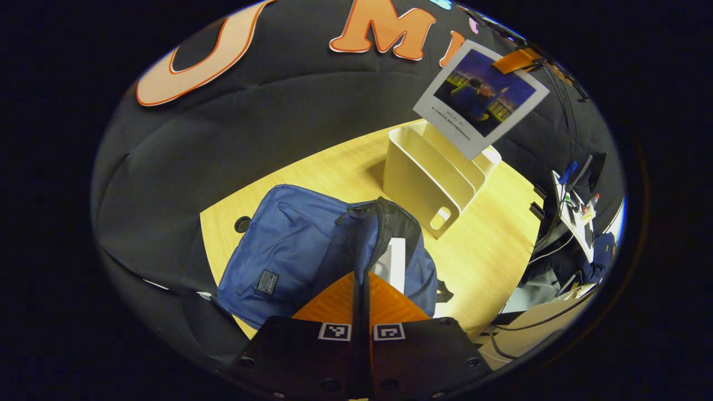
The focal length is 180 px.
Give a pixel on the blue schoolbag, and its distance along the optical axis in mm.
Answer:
(289, 250), 261 mm

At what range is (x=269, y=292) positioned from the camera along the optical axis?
22.0 centimetres

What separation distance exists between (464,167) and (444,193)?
166 mm

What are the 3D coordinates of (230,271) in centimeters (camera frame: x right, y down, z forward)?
(-20.7, 12.7, 22.1)

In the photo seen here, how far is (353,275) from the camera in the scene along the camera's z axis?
5.22 inches

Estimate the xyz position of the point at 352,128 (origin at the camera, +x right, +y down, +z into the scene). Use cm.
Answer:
(-1.1, -28.7, 55.0)

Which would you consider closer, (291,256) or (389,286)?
(389,286)

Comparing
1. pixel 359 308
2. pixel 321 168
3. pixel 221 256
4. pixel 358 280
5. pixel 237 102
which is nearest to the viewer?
pixel 359 308

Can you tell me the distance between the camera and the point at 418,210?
40.9 centimetres

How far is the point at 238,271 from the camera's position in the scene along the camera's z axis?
22.8cm

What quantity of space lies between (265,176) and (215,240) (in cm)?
26.6

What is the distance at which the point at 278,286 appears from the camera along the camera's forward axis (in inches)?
9.11

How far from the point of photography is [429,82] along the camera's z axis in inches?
20.65

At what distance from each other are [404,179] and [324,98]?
30.8 cm

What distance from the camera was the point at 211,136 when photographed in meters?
0.269

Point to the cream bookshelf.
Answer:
(429, 172)

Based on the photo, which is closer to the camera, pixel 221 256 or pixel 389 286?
pixel 389 286

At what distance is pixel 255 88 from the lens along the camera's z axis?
24.9 cm

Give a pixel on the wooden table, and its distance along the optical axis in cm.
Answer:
[490,245], 38.0 cm

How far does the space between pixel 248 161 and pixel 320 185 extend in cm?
21.9
